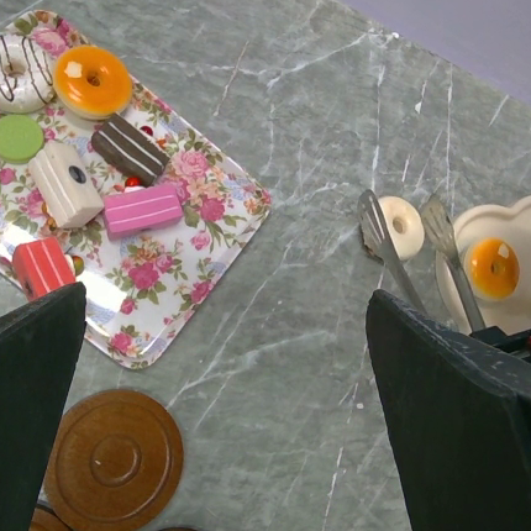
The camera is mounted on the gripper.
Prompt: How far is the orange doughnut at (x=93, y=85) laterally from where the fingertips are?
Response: Just about 139 millimetres left.

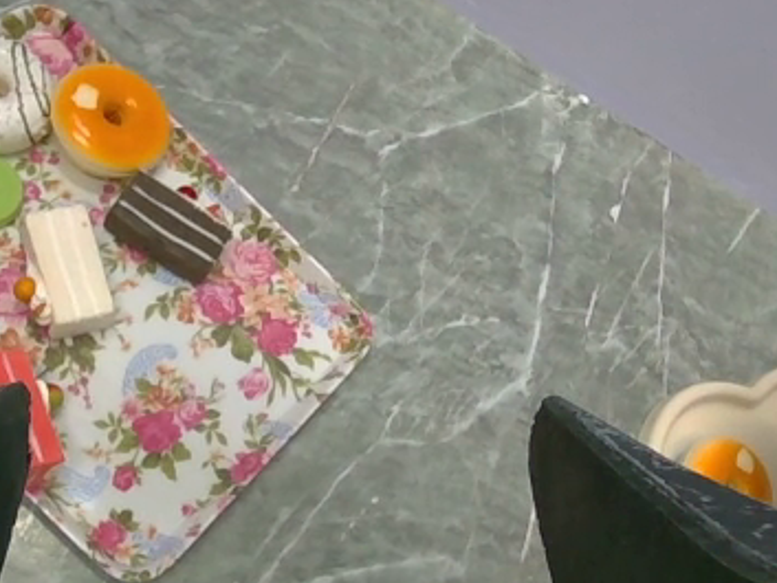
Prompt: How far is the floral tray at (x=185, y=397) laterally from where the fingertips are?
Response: Just about 67 millimetres left.

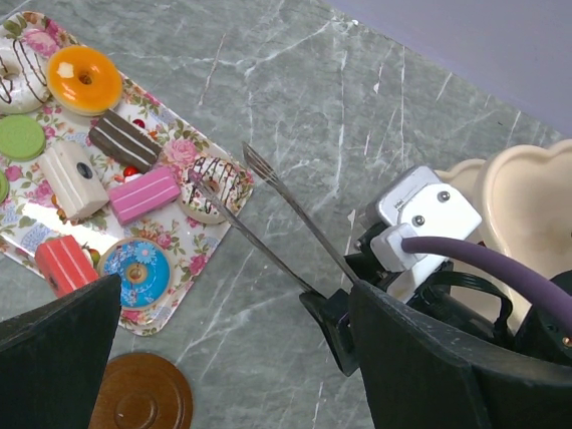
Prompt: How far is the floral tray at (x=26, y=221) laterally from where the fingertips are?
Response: Just about 208 millimetres left.

